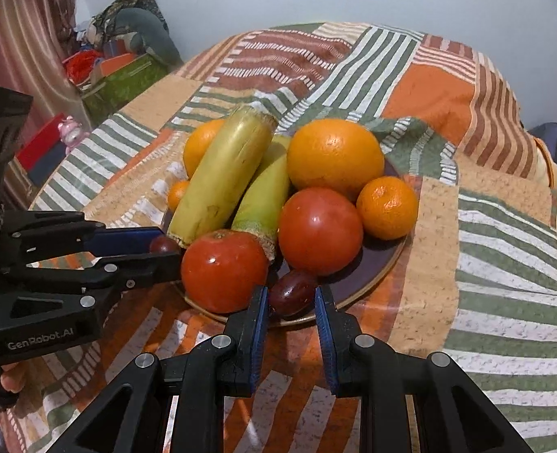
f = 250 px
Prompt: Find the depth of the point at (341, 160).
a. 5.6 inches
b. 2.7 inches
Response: a. 5.6 inches

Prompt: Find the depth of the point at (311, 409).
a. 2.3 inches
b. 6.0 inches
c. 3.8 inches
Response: c. 3.8 inches

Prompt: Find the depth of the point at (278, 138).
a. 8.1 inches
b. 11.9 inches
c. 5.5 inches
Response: a. 8.1 inches

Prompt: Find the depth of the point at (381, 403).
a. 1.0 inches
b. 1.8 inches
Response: b. 1.8 inches

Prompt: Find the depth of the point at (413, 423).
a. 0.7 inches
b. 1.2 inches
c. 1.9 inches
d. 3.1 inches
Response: d. 3.1 inches

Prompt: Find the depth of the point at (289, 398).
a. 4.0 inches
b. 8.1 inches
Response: a. 4.0 inches

